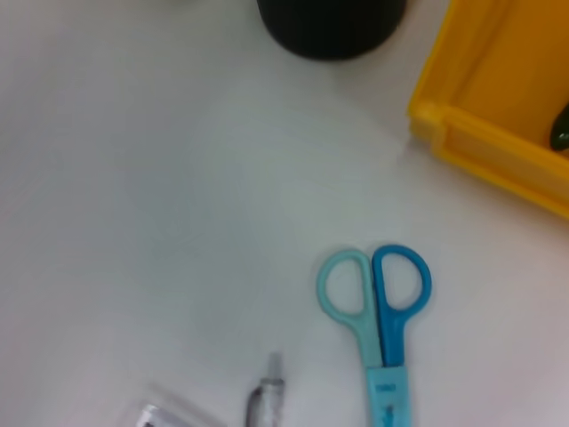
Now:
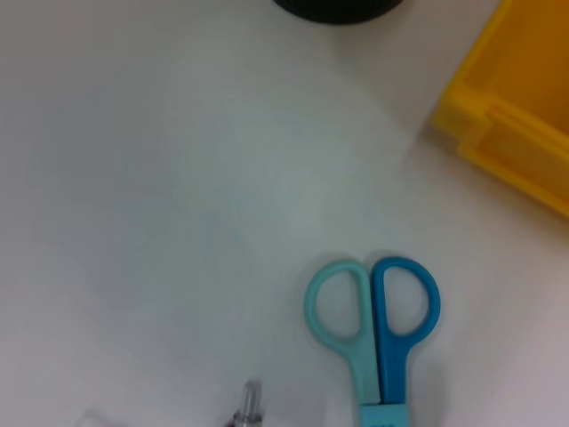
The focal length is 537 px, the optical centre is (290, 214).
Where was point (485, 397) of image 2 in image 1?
[474, 360]
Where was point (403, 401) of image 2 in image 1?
[402, 364]
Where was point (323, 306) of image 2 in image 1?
[333, 289]
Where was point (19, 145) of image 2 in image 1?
[89, 174]
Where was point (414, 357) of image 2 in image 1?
[411, 329]
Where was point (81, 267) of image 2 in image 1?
[139, 266]
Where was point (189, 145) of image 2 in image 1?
[220, 165]
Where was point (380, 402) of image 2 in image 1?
[383, 365]
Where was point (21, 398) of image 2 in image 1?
[95, 372]
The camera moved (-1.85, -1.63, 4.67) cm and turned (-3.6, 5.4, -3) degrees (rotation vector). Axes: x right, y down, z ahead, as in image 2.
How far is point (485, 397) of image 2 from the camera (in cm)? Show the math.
In image 1: (474, 360)
Lens distortion: small
Corrected for the turn = (474, 360) rotated by (3.6, -5.4, 3) degrees = (410, 329)
Parallax in x = 410 - 485 = -75 px
Pixels from centre = 410 - 290 = 120 px
Depth = (focal length * move right - pixels from centre * move ahead) / parallax = (537 * (-1.85) - 120 * 4.67) / (-75) = (-993.45 - 560.4) / (-75) = -1553.85 / (-75) = 20.7 cm
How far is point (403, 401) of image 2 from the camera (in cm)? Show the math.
In image 1: (402, 364)
Lens distortion: small
Corrected for the turn = (402, 364) rotated by (3.6, -5.4, 3) degrees = (342, 331)
Parallax in y = 331 - 401 = -70 px
Pixels from centre = 331 - 214 = 117 px
Depth = (focal length * move down - pixels from centre * move ahead) / parallax = (537 * (-1.63) - 117 * 4.67) / (-70) = (-875.31 - 546.39) / (-70) = -1421.7 / (-70) = 20.3 cm
